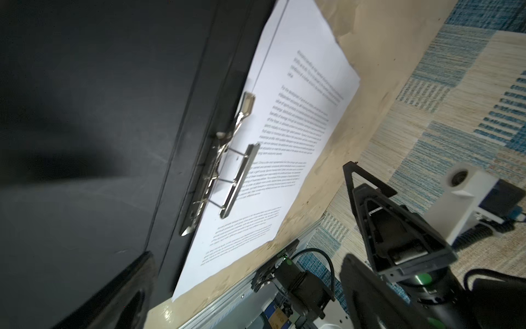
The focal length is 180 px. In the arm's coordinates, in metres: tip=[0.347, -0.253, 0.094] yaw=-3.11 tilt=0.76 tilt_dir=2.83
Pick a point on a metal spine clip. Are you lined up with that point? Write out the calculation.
Metal spine clip: at (209, 177)
Where the gripper would land if lowered straight down: (182, 179)
Gap right in the image: about 0.020 m
Gap up in the image: about -0.011 m
Image right, in the arm's axes = (cos(yaw), sin(yaw)) = (cos(-3.11), sin(-3.11)) = (-1.000, -0.032)
Image up, in the arm's axes = (-sin(yaw), cos(yaw)) = (0.032, -1.000)
Move = gap right * image right + gap up * image up = 0.020 * (-1.000, -0.032) + (-0.011) * (0.032, -1.000) = (-0.020, 0.010) m
New position = tip + move = (0.347, -0.253) + (-0.020, 0.010) = (0.327, -0.243) m
Distance to move = sqrt((-0.020)^2 + 0.010^2) = 0.022 m
Lined up (within 0.02 m)? 0.022 >= 0.02, so no
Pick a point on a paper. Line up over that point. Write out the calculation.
Paper: at (302, 80)
Where the gripper would land if lowered straight down: (182, 179)
Gap right in the image: about 0.129 m
Gap up in the image: about 0.041 m
Image right, in the arm's axes = (cos(yaw), sin(yaw)) = (cos(-3.11), sin(-3.11)) = (-1.000, -0.032)
Image up, in the arm's axes = (-sin(yaw), cos(yaw)) = (0.032, -1.000)
Move = gap right * image right + gap up * image up = 0.129 * (-1.000, -0.032) + 0.041 * (0.032, -1.000) = (-0.128, -0.045) m
New position = tip + move = (0.347, -0.253) + (-0.128, -0.045) = (0.219, -0.298) m
Distance to move = sqrt((-0.128)^2 + (-0.045)^2) = 0.136 m
Lined up to begin with (within 0.02 m)? 0.136 >= 0.02, so no
